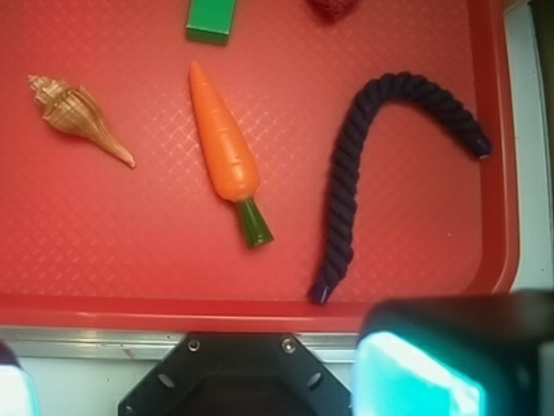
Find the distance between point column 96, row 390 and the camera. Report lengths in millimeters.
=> About 265mm.
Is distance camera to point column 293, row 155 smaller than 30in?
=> Yes
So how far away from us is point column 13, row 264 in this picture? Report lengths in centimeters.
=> 26.0cm or so.
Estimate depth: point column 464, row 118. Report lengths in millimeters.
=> Roughly 315mm from the viewpoint.
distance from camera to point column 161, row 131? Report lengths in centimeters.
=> Approximately 28.6cm.
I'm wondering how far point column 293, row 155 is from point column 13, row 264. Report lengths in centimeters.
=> approx 20.0cm
